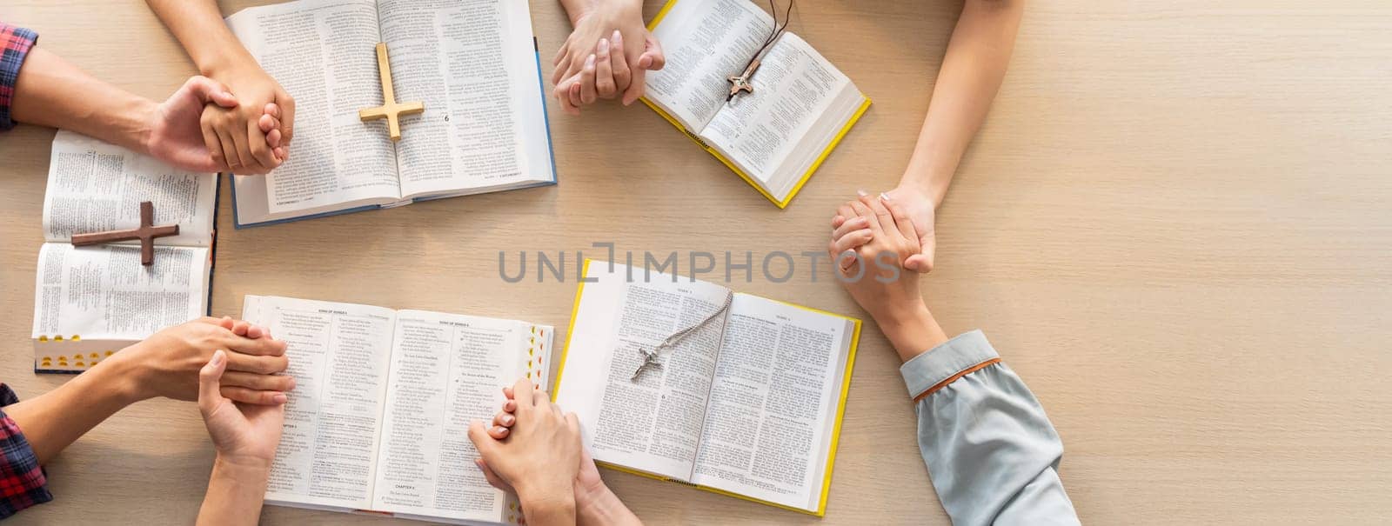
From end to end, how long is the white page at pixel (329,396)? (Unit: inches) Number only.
7.5
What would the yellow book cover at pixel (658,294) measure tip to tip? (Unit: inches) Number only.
10.8
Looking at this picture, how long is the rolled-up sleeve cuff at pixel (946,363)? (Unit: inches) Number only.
3.5
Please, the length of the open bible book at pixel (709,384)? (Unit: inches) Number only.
10.9
